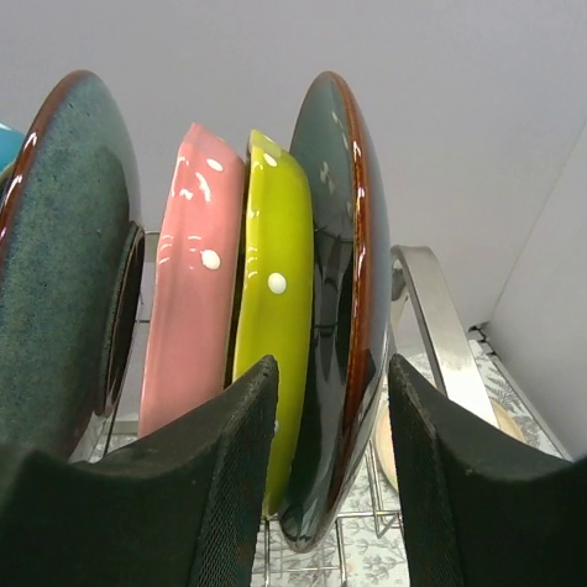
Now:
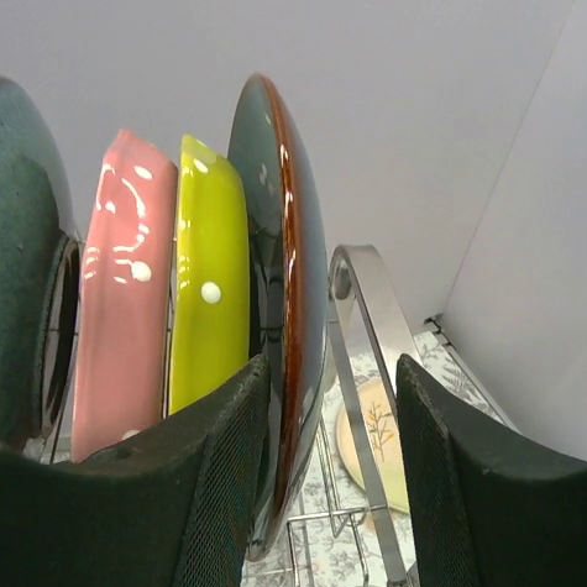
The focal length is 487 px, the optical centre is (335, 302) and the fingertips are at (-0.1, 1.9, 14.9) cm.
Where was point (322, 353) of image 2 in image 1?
[383, 349]
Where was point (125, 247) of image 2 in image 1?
[196, 236]
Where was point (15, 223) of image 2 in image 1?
[96, 208]
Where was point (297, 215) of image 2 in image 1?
[368, 210]
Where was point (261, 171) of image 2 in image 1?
[322, 168]
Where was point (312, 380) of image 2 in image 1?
[372, 375]
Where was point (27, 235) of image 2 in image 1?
[105, 221]
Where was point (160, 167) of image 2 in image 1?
[229, 160]
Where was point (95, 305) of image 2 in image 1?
[168, 290]
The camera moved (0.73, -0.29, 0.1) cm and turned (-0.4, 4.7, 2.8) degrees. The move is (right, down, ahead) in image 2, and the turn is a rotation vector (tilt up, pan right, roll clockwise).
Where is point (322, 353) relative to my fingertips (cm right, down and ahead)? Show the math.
Same point in image 1: (383, 349)
Lens distortion: small
With the camera's turn undone = (383, 349) rotated by (0.4, -4.7, -2.8) degrees = (345, 344)
Parallax in x = 345 − 322 = 23 px
Pixels from centre = 345 − 335 = 10 px
Depth = (focal length × move right − pixels from centre × move ahead) / parallax = (487 × 0.73 − 10 × 0.1) / 23 = (355.51 − 1) / 23 = 354.51 / 23 = 15.4 cm
Right of the camera = (x − centre x) × depth / focal length = (322 − 335) × 15.4 / 487 = -0.4 cm
Down from the camera = (y − centre y) × depth / focal length = (353 − 302) × 15.4 / 487 = 1.6 cm
From the fingertips = (right, down, depth) − fingertips = (-0.4, 1.6, 15.4) − (-0.1, 1.9, 14.9) = (-0.3, -0.3, 0.5) cm
Between the fingers? maybe
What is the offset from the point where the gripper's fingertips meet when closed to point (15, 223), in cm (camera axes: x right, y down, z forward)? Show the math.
Same point in image 1: (96, 208)
Lens distortion: small
With the camera's turn undone = (96, 208) rotated by (0.4, -4.7, -2.8) degrees = (39, 213)
Parallax in x = 39 − 15 = 24 px
Pixels from centre = 39 − 335 = -296 px
Depth = (focal length × move right − pixels from centre × move ahead) / parallax = (487 × 0.73 − (-296) × 0.1) / 24 = (355.51 − (-29.6)) / 24 = 385.11 / 24 = 16.0 cm
Right of the camera = (x − centre x) × depth / focal length = (15 − 335) × 16.0 / 487 = -10.5 cm
Down from the camera = (y − centre y) × depth / focal length = (223 − 302) × 16.0 / 487 = -2.6 cm
From the fingertips = (right, down, depth) − fingertips = (-10.5, -2.6, 16.0) − (-0.1, 1.9, 14.9) = (-10.4, -4.5, 1.1) cm
Between the fingers? no
